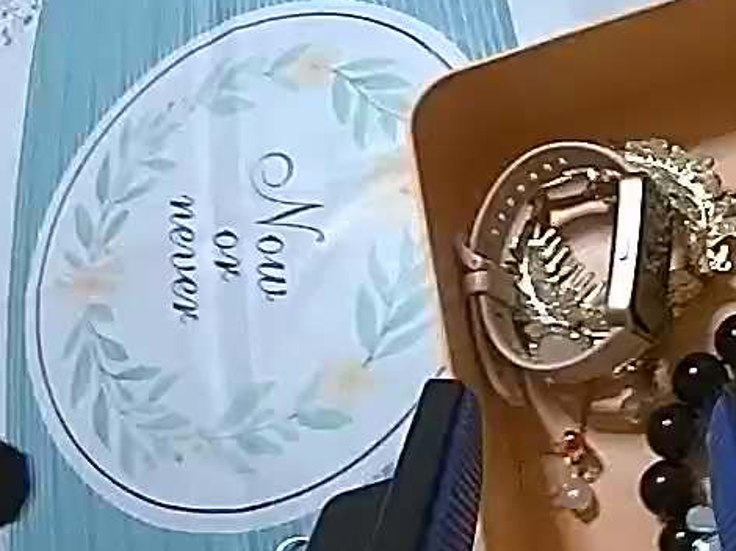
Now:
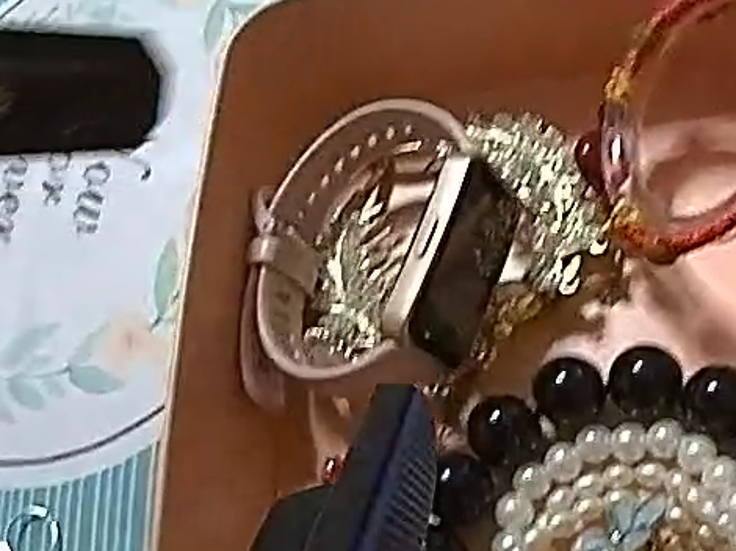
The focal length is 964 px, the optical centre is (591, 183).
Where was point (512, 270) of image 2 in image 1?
[676, 261]
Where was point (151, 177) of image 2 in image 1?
[325, 240]
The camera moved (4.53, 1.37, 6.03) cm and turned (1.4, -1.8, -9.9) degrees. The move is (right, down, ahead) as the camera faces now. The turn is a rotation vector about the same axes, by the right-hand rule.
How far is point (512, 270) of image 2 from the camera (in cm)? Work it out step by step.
Match in image 1: (676, 261)
Lens distortion: small
Without the rotation = (676, 261) rotated by (-1.4, 1.8, 9.9) degrees = (690, 301)
Shift in x = 690 − 512 = 178 px
Pixels from centre = 690 − 591 = 99 px
Depth = (focal length × move right − pixels from centre × move ahead) / shift = (964 × 4.53 − 99 × 6.03) / 178 = (4366.92 − 596.97) / 178 = 3769.95 / 178 = 21.2 cm
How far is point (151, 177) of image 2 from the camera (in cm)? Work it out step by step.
Match in image 1: (325, 240)
Lens distortion: too large to triangulate
Estimated depth ≈ 25.9 cm
